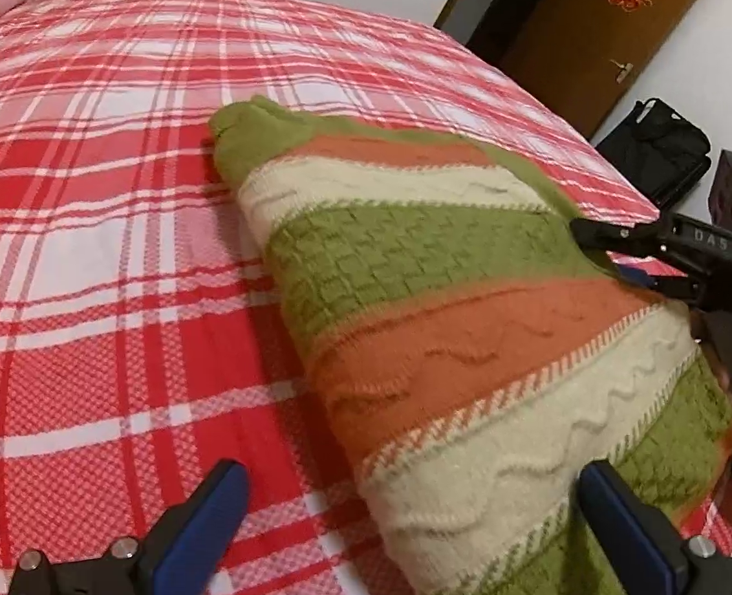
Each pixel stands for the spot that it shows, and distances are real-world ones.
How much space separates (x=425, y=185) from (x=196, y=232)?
0.317 ft

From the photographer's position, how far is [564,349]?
11.1 cm

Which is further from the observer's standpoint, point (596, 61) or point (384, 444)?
point (596, 61)

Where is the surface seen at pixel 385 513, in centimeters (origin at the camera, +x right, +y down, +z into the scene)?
(0.3, 4.9, 8.0)

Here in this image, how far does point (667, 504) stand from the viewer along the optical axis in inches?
3.84

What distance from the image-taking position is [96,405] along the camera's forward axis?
0.095 meters

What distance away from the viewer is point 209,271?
0.144 m

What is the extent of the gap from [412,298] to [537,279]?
0.059m

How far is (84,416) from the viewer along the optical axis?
9.1 cm

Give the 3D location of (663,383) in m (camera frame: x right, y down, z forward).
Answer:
(0.120, 0.032, 0.123)

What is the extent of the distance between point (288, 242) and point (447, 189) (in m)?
0.074

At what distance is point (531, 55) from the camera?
2.187m

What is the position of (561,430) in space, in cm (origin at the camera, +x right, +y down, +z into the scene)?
(5.3, 3.5, 9.2)

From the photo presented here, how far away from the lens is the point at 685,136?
136.9 centimetres

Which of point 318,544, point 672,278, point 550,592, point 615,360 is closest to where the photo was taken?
point 550,592

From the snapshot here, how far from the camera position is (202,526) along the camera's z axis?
73 millimetres

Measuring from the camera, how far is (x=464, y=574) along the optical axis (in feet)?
0.224

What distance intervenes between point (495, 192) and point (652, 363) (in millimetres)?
103

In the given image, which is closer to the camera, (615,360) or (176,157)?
(615,360)

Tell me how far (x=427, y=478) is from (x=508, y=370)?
3.8cm

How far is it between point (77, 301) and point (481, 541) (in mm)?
146

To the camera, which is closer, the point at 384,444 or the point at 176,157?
the point at 384,444

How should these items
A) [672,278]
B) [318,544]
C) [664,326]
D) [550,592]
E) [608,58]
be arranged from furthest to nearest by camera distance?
[608,58] → [672,278] → [664,326] → [318,544] → [550,592]
